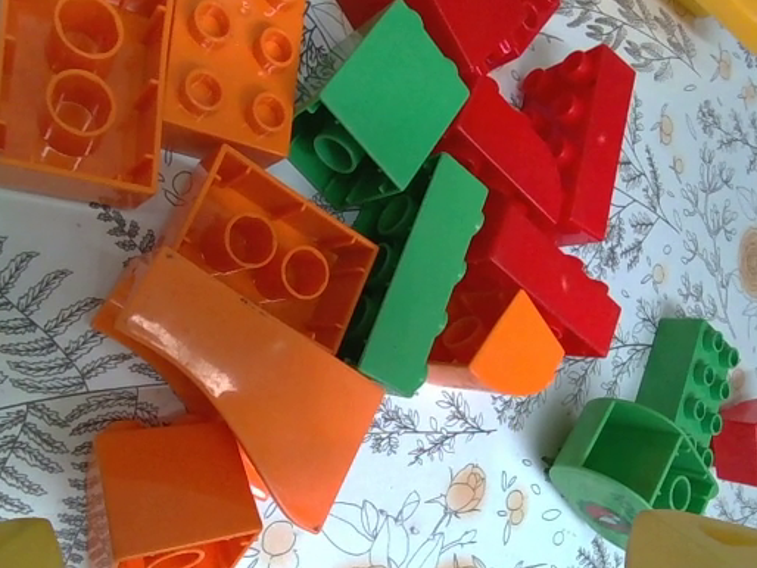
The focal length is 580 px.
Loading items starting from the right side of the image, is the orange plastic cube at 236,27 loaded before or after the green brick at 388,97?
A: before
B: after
B
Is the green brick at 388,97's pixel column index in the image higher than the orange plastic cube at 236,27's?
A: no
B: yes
B
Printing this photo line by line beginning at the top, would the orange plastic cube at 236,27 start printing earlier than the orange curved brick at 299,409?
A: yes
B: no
A
